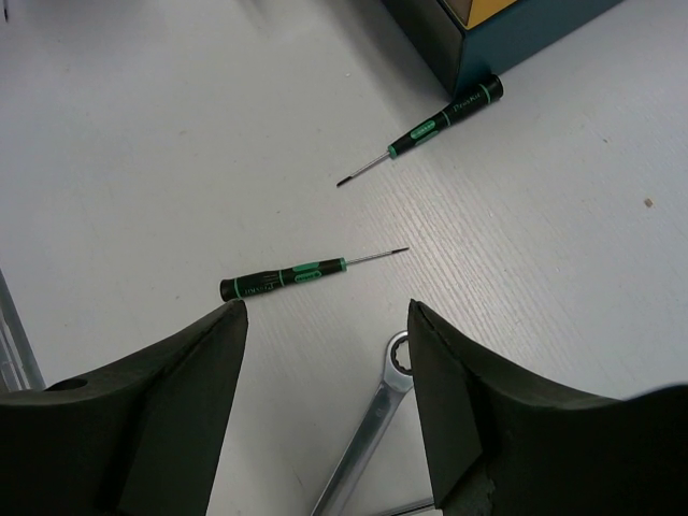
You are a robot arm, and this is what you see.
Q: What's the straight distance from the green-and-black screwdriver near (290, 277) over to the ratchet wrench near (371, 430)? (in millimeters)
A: 127mm
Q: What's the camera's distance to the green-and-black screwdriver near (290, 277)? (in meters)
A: 0.32m
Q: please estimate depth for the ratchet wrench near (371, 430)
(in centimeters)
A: 30cm
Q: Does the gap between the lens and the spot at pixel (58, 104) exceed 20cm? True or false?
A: true
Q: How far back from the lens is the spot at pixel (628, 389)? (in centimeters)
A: 29cm
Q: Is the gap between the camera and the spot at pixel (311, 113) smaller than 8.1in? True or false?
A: false
